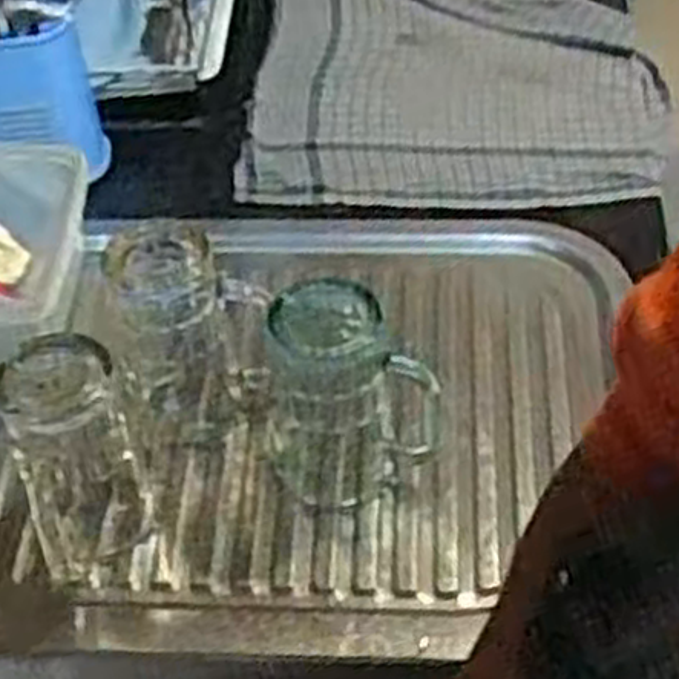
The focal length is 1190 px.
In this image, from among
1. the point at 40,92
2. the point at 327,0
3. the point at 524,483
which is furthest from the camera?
the point at 327,0

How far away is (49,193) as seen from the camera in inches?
32.33

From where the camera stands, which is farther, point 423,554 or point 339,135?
point 339,135

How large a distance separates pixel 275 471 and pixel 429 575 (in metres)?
0.121

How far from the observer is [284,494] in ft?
2.387

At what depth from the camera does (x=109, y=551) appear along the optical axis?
2.278 feet

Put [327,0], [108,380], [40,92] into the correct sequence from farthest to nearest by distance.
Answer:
[327,0], [40,92], [108,380]

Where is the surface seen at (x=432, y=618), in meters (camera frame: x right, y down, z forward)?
(0.053, 0.157, 0.662)

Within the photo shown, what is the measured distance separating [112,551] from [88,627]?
0.164 feet

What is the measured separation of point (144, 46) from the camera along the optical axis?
0.959m

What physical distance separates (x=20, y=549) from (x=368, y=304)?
0.256 meters

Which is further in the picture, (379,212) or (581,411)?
(379,212)

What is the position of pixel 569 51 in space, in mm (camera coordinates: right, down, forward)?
(189, -234, 1028)

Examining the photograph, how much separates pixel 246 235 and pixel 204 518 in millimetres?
240

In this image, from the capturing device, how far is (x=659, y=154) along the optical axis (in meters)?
0.938

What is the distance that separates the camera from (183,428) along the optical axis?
0.756 meters

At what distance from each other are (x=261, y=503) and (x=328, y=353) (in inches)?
5.11

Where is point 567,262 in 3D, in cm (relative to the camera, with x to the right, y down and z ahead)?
(16.0, -5.2, 85.4)

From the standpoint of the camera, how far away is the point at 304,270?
2.788 feet

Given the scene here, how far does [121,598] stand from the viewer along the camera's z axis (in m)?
0.675

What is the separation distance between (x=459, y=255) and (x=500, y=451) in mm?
187

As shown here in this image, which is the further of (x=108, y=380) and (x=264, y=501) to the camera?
(x=264, y=501)

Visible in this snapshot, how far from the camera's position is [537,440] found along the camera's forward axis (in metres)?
0.739
